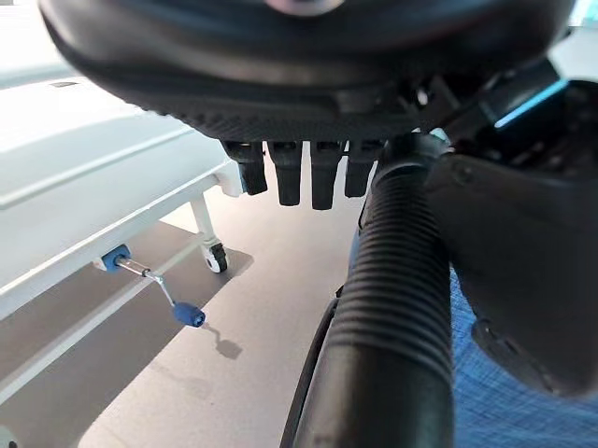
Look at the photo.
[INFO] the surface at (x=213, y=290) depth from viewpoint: 75.8 cm.
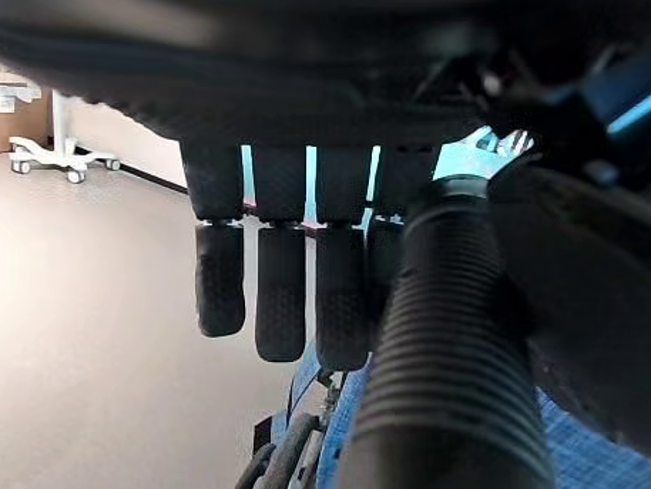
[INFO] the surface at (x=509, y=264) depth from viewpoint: 6.4 cm.
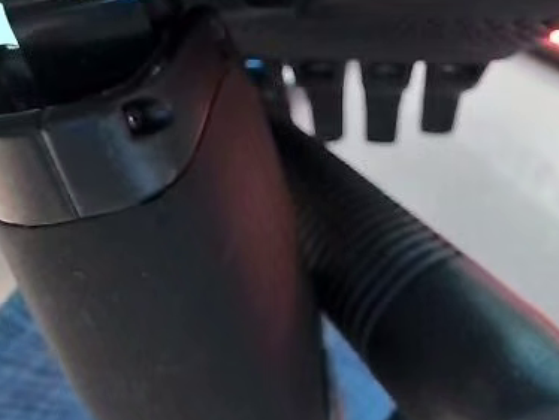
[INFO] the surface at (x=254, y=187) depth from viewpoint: 6.4 cm.
